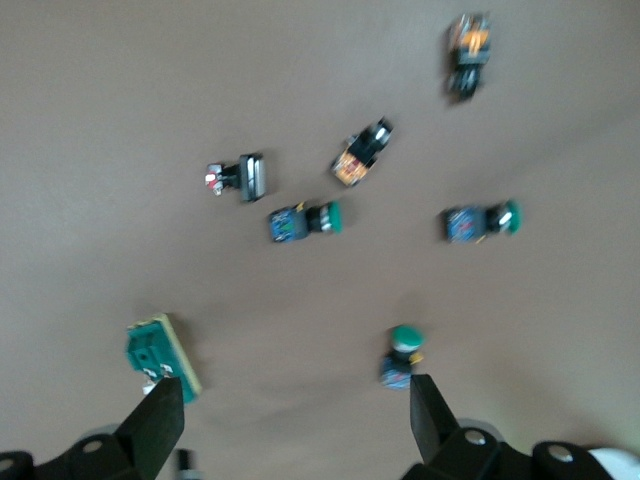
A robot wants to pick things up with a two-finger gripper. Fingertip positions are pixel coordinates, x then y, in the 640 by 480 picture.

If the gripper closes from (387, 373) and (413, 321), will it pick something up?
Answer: No

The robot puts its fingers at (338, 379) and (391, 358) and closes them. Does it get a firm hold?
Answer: No

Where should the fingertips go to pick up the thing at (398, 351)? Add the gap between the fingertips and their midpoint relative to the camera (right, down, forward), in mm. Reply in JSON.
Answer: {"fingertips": [[388, 322], [411, 372]], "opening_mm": 82, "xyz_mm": [100, 137, 498]}

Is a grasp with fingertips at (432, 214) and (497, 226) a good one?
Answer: No

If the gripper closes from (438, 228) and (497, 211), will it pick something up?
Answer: No

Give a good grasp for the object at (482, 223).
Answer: [[476, 195], [478, 241]]

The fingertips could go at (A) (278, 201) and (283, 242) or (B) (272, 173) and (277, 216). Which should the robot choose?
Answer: A

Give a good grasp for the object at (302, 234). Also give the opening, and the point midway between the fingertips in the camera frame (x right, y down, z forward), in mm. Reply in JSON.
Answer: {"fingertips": [[300, 193], [310, 240]], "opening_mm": 57, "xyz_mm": [-20, -28, 448]}

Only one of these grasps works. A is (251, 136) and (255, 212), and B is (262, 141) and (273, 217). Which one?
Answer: A

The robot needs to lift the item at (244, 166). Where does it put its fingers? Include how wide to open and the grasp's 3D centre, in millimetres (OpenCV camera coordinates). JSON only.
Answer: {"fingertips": [[240, 147], [244, 203]], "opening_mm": 63, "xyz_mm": [-90, -74, 435]}

